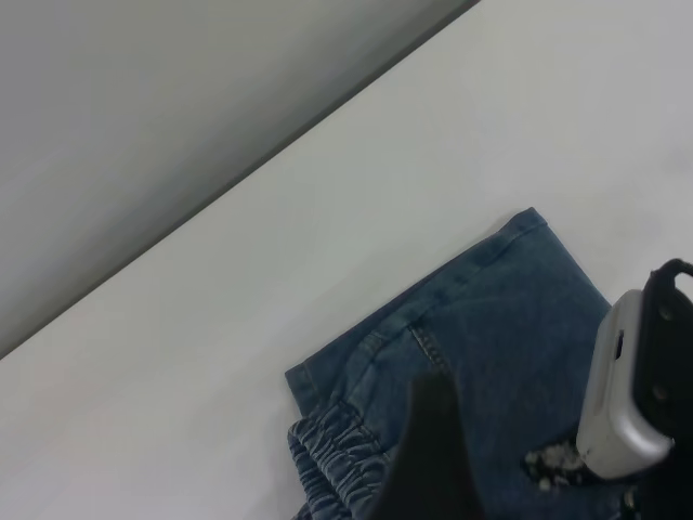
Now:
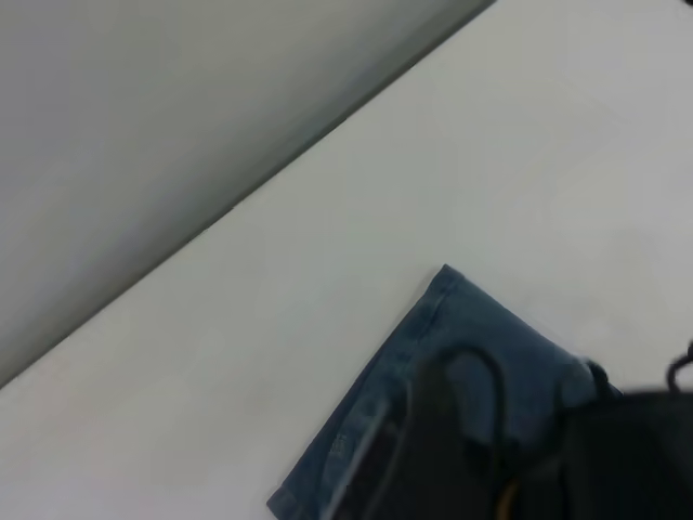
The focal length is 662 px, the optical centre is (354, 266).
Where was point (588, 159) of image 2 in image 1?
[617, 132]
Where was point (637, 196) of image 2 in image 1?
[669, 173]
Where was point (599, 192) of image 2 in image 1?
[628, 168]
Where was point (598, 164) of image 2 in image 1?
[627, 137]
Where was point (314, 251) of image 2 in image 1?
[320, 226]
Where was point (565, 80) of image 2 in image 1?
[594, 46]
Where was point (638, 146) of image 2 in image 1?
[671, 119]
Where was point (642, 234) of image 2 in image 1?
[674, 214]
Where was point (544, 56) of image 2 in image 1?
[571, 20]
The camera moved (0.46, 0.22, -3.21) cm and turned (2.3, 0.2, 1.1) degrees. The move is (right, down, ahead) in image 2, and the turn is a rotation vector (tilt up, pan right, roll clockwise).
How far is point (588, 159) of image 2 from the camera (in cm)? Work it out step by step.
Same point in image 1: (617, 132)
Lens distortion: small
With the camera's turn undone = (617, 132) rotated by (-2.3, -0.2, -1.1) degrees = (610, 155)
Parallax in x = 610 - 588 = 22 px
Pixels from centre = 610 - 354 = 256 px
Depth = (focal length × move right - pixels from centre × move ahead) / parallax = (662 × 0.46 - 256 × (-3.21)) / 22 = (304.52 - (-821.76)) / 22 = 1126.28 / 22 = 51.2 cm
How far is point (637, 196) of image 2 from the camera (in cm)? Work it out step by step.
Same point in image 1: (669, 173)
Lens distortion: small
With the camera's turn undone = (669, 173) rotated by (-2.3, -0.2, -1.1) degrees = (663, 194)
Parallax in x = 663 - 637 = 26 px
Pixels from centre = 663 - 354 = 309 px
Depth = (focal length × move right - pixels from centre × move ahead) / parallax = (662 × 0.46 - 309 × (-3.21)) / 26 = (304.52 - (-991.89)) / 26 = 1296.41 / 26 = 49.9 cm
